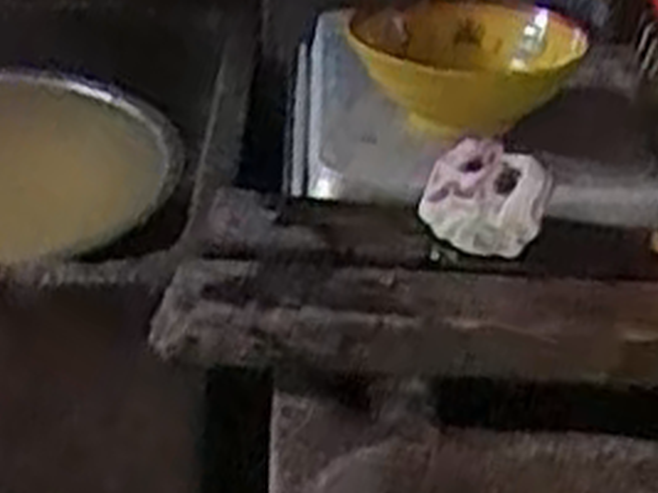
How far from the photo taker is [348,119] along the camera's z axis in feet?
3.376

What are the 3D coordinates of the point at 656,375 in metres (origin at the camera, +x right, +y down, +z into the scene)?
(0.190, 0.075, 0.807)

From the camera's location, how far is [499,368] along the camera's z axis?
2.613ft

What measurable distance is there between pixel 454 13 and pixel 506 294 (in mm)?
274

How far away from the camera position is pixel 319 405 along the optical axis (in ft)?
2.552

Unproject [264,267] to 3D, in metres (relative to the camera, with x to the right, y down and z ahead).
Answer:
(-0.037, 0.012, 0.829)

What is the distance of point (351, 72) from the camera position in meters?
1.043

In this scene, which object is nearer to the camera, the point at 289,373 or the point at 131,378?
the point at 289,373

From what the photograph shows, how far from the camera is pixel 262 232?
2.930ft

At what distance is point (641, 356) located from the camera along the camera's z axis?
2.632 ft

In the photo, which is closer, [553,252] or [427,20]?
[553,252]

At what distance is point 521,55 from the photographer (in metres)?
1.013

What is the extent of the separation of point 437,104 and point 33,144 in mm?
452

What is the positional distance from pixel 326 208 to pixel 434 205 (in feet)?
0.226

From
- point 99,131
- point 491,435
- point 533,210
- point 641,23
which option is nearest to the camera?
point 491,435

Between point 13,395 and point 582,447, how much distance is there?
0.434 m

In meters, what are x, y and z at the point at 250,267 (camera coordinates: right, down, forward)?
(-0.046, 0.012, 0.830)

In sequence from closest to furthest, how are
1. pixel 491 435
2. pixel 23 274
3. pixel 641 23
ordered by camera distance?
pixel 491 435, pixel 23 274, pixel 641 23

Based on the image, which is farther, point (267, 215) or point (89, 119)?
point (89, 119)

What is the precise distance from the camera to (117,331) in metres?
0.977

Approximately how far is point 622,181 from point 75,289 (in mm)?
376

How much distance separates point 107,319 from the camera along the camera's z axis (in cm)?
97.1

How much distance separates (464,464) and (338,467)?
0.078 meters
